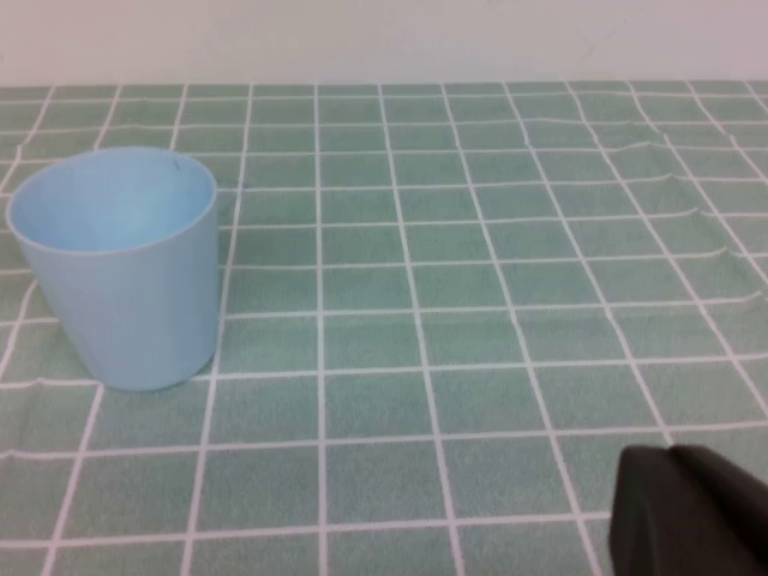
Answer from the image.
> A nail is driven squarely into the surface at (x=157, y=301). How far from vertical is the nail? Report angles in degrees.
84 degrees
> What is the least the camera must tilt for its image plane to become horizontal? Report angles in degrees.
50 degrees
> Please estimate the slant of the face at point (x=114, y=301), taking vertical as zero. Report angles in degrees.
6 degrees
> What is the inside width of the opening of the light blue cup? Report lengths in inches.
3 inches
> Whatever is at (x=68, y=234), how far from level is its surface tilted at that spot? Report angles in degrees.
81 degrees
